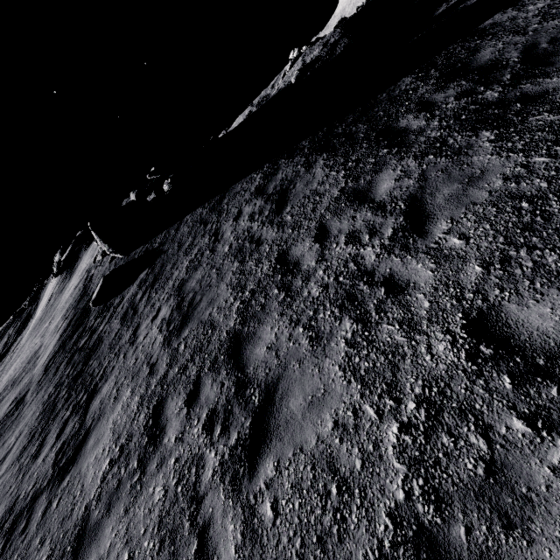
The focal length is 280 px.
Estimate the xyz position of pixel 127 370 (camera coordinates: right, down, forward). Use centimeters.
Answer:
(-420, 249, 770)

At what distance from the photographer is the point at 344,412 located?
133 inches

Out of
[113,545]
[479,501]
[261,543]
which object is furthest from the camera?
[113,545]

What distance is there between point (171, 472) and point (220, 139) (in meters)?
18.8

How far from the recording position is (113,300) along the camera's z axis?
40.5ft

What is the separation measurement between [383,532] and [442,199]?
14.4ft

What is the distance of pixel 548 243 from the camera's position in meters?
3.13

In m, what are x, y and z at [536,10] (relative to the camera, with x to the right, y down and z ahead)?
(5.84, -6.12, 6.37)

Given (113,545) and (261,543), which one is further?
(113,545)

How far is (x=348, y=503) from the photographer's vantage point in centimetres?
277

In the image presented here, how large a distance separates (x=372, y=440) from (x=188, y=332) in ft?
16.5

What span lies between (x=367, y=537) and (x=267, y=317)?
3.51 metres

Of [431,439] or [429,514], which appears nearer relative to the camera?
[429,514]

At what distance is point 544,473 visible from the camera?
6.98 ft

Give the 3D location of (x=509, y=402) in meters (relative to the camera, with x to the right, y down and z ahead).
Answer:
(2.06, 1.10, 2.51)

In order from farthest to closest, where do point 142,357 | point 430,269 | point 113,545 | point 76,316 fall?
point 76,316, point 142,357, point 113,545, point 430,269

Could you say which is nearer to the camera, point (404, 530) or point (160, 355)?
point (404, 530)

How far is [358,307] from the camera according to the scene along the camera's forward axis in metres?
4.24

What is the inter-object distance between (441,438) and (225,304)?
4.99 m

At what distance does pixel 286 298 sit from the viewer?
18.0ft

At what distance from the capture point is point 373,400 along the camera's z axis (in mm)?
3252

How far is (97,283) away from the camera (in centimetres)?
1534

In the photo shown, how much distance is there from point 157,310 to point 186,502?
6018 millimetres
